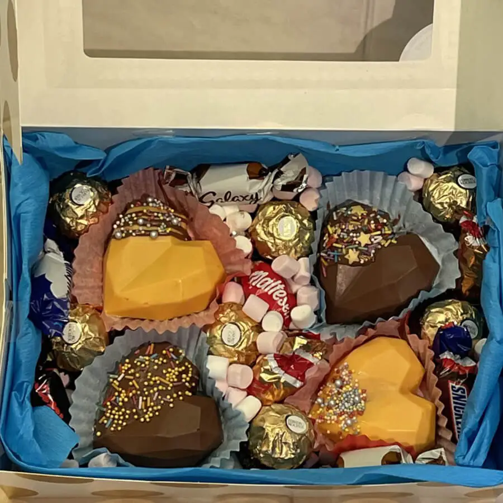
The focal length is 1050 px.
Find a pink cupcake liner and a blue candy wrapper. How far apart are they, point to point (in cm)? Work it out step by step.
Pink cupcake liner: pixel (196, 229), depth ≈ 54.9 cm
Blue candy wrapper: pixel (51, 291), depth ≈ 51.9 cm
Offset across the image ≈ 7.7 cm
Depth offset = 54.9 − 51.9 = 3.0 cm
Distance = √(offset across the image² + depth offset²) = √(7.7² + 3.0²) = 8.3 cm
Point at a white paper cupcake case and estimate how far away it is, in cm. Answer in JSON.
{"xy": [108, 364], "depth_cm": 52.4}
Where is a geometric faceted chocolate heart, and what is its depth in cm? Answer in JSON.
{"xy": [169, 436], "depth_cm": 49.8}
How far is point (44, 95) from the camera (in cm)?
51.2
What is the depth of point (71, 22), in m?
0.506
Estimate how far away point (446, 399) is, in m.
0.519
